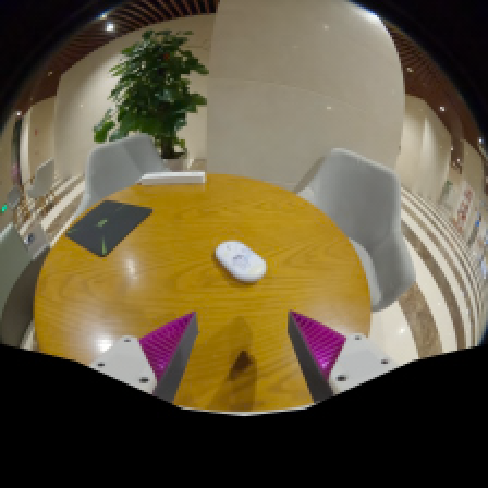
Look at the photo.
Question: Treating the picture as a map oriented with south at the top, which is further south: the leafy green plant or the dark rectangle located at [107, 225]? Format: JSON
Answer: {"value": "the leafy green plant"}

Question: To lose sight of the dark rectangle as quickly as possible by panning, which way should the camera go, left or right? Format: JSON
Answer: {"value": "right"}

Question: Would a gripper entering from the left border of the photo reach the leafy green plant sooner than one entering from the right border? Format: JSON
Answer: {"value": "yes"}

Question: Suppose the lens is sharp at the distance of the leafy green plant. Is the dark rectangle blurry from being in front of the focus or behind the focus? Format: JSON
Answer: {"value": "in front of the focus"}

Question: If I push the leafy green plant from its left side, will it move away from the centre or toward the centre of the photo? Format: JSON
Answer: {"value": "toward the centre"}

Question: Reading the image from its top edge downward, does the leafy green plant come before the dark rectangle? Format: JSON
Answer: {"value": "yes"}

